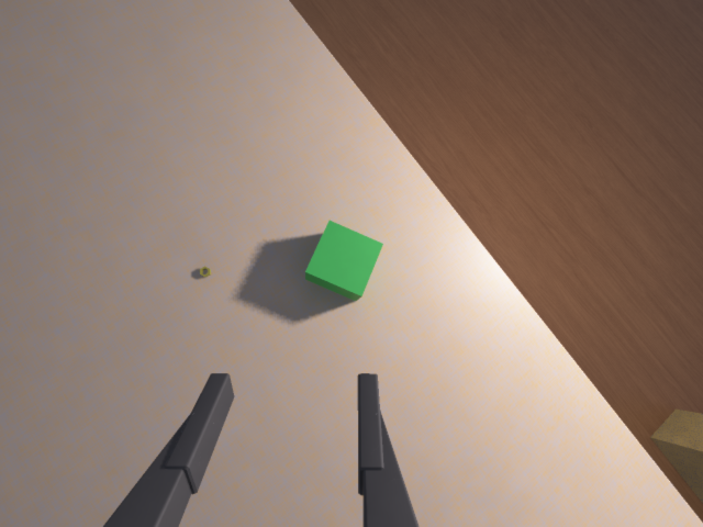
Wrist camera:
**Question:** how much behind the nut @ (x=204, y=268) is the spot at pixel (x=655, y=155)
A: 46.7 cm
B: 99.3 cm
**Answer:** B

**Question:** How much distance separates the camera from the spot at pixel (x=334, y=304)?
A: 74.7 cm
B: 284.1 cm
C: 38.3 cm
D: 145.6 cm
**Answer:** C

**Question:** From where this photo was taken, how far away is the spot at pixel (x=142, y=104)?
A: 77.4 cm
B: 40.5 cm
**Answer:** B

